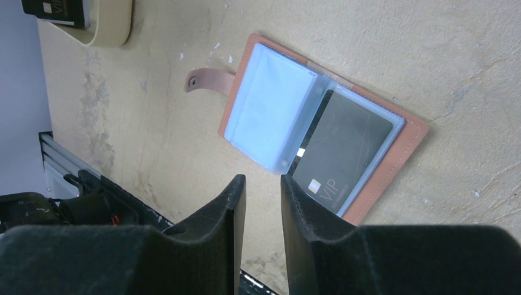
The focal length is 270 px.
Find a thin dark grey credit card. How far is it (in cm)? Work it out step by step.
Position in the image: (348, 131)
Edge pixels: (306, 134), (365, 169)
Apparent span = √((365 − 306)² + (169 − 134)²) = 69 px
Actual span ≈ 5.2 cm
Depth = focal length × actual span ÷ apparent span = 270 × 5.2 ÷ 69 = 20.3 cm
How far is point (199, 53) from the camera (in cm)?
27.7
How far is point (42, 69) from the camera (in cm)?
56.0
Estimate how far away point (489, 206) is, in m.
0.166
